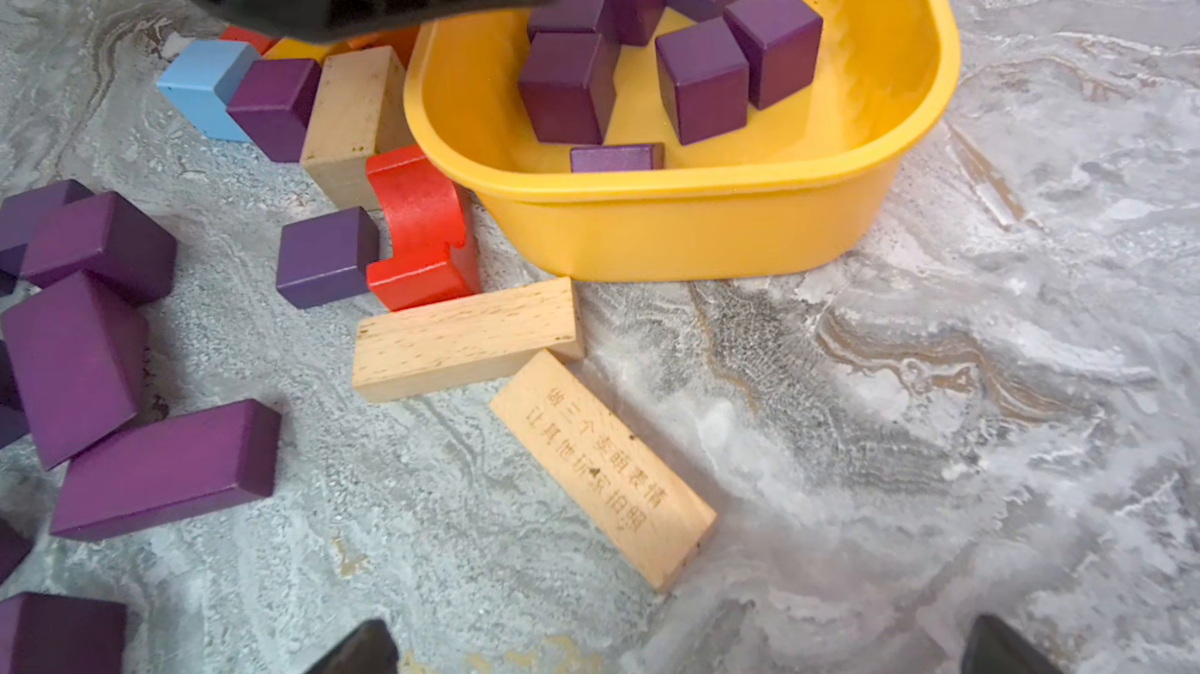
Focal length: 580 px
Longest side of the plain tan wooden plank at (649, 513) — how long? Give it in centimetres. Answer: close to 7.5 cm
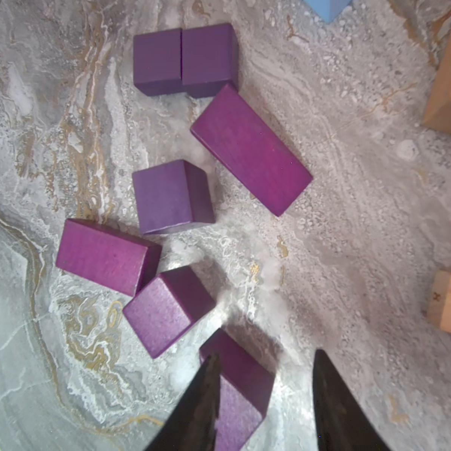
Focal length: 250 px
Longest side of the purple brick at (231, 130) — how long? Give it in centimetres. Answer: close to 6.3 cm
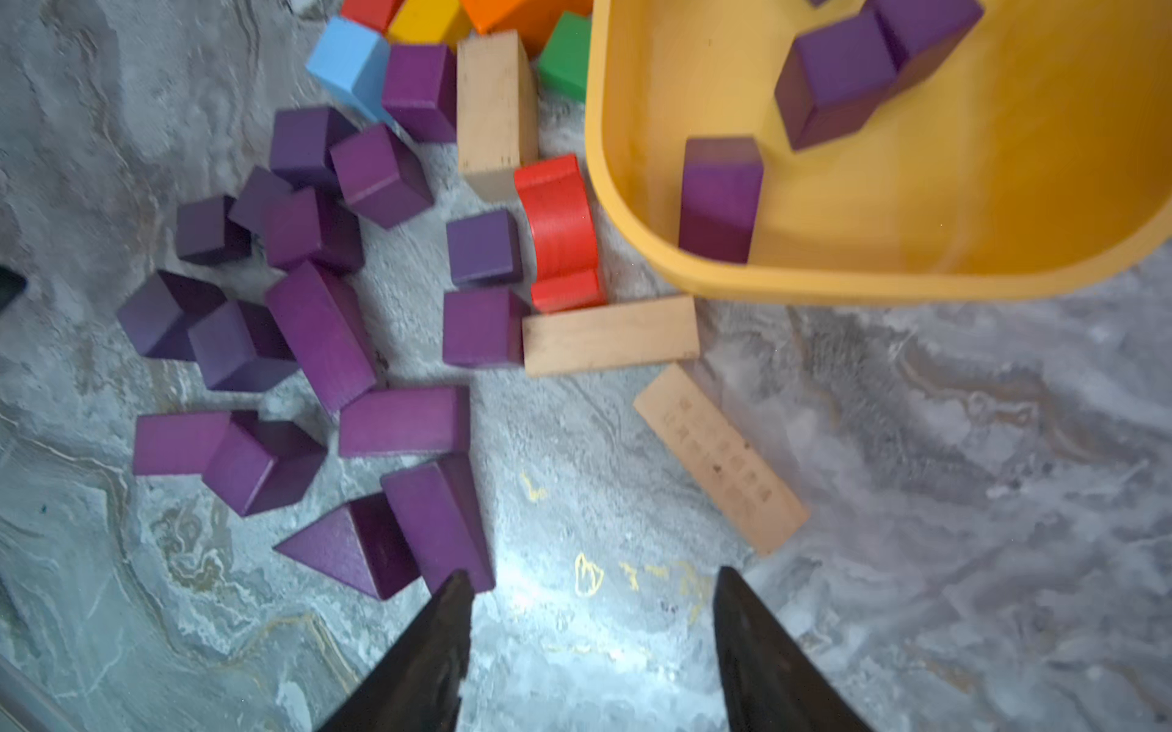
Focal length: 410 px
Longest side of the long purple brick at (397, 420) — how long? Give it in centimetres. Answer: close to 6.2 cm
